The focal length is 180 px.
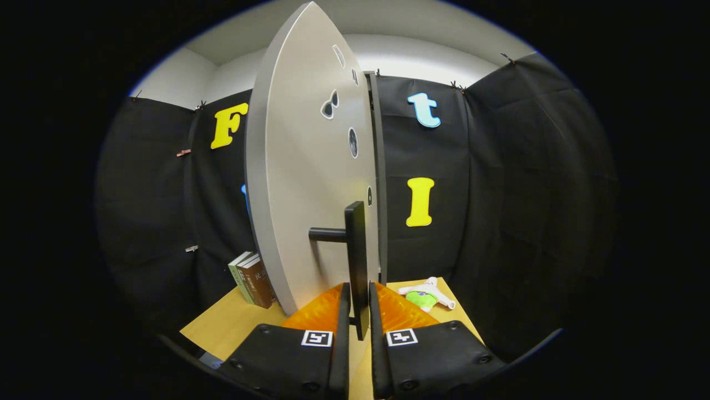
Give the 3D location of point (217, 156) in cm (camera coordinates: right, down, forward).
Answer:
(-89.7, -36.6, 85.3)

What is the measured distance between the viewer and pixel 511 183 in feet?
2.50

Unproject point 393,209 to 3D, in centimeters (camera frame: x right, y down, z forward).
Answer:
(21.1, 1.7, 108.2)

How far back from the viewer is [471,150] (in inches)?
40.15

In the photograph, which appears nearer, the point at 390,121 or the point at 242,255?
the point at 242,255

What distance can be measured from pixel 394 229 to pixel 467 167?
698 millimetres

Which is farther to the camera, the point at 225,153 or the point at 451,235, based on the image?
the point at 451,235

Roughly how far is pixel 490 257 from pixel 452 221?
1.318 feet

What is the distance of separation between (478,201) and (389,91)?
1.01m

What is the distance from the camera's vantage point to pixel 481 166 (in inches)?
38.25

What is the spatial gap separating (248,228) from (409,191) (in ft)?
3.26

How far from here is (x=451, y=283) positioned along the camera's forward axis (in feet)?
3.99

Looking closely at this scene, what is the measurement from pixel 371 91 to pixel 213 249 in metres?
1.27

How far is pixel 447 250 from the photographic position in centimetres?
116.3

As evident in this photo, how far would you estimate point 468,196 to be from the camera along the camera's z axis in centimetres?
108.6

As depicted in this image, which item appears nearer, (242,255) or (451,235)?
(242,255)

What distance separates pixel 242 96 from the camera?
32.38 inches

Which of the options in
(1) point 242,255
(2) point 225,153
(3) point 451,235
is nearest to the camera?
(1) point 242,255

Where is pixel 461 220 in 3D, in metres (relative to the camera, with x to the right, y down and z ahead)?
(0.719, 0.108, 1.120)

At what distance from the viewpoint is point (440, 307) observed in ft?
2.17

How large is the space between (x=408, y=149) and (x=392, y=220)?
501 millimetres

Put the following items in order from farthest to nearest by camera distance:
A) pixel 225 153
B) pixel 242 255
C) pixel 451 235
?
pixel 451 235 → pixel 225 153 → pixel 242 255

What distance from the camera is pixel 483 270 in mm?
965
